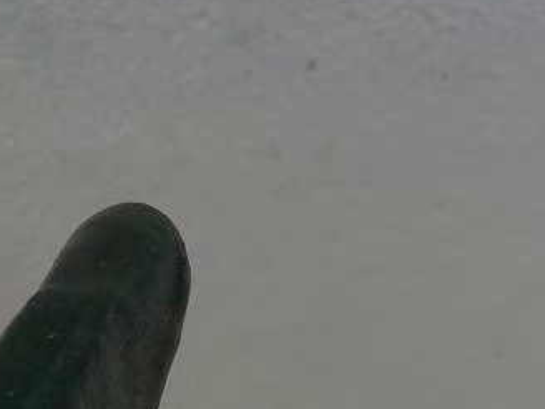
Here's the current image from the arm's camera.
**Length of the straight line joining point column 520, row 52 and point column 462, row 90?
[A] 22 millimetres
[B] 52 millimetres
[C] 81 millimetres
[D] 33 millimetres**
A

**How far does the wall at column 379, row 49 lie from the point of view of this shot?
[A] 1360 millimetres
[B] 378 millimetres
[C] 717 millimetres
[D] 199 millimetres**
D

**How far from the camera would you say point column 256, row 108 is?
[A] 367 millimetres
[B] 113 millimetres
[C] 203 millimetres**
C

